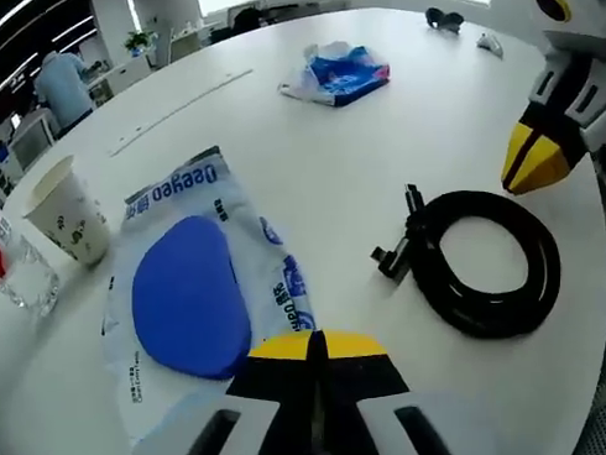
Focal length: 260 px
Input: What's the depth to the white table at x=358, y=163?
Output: 8.1 inches
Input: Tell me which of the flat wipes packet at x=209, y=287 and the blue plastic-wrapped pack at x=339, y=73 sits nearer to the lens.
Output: the flat wipes packet
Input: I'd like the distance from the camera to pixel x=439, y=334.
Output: 4.5 inches
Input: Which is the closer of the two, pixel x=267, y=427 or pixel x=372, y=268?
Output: pixel x=267, y=427
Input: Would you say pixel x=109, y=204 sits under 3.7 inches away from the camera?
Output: no
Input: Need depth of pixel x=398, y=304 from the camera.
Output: 5.1 inches
